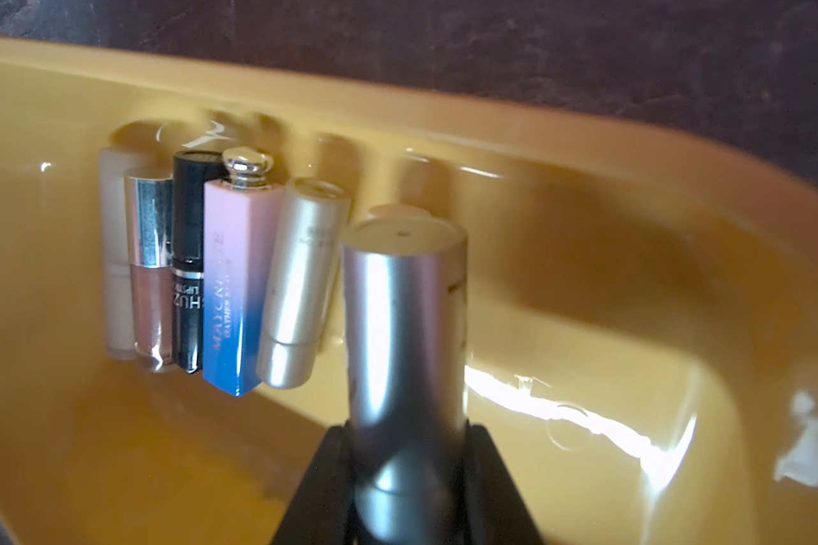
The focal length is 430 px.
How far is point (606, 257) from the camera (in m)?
0.109
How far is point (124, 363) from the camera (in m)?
0.193
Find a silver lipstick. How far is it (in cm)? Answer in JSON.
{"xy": [407, 338], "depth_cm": 7.2}
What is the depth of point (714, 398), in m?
0.103
